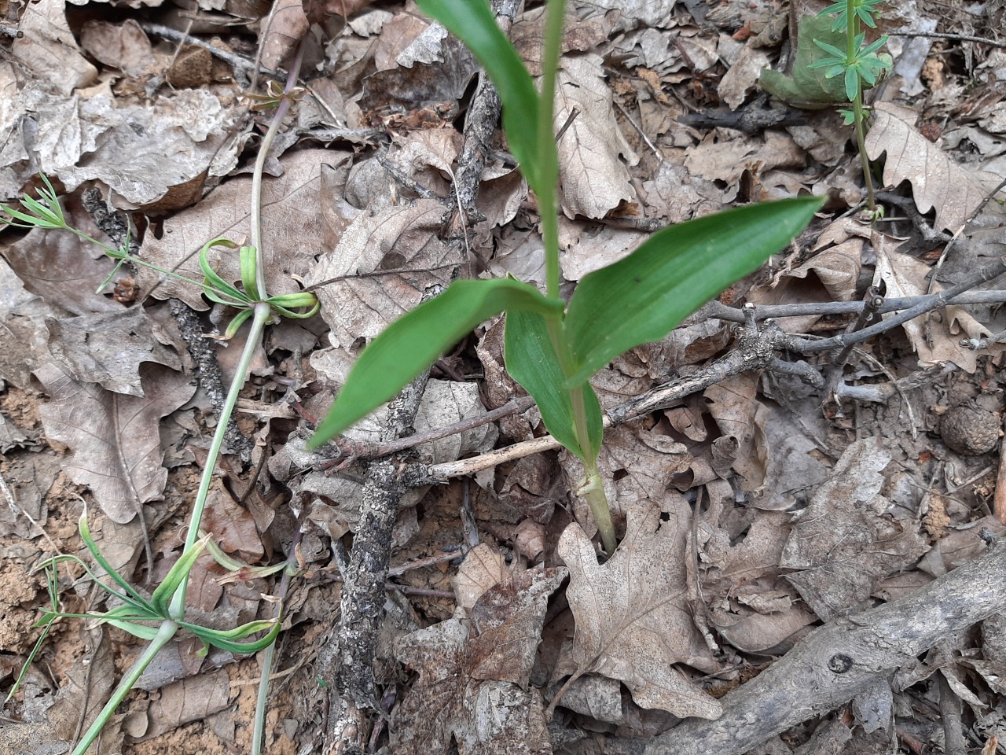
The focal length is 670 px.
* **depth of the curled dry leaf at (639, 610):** 25 centimetres.
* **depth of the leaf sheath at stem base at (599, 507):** 25 centimetres.
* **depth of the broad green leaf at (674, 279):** 17 centimetres.
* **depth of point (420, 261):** 30 centimetres.
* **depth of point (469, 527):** 28 centimetres.
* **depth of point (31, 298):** 30 centimetres.
